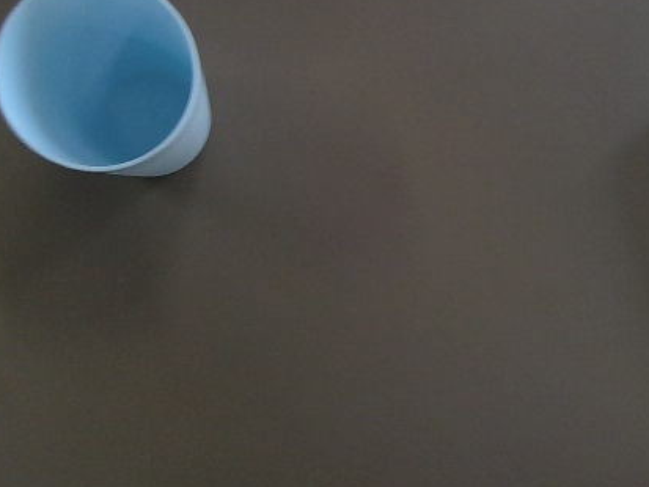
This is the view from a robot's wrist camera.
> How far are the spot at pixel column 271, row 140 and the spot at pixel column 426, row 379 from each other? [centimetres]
approx. 13.6 cm
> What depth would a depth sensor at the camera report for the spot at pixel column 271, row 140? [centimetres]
approx. 35.5 cm
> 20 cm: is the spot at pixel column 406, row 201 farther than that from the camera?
yes
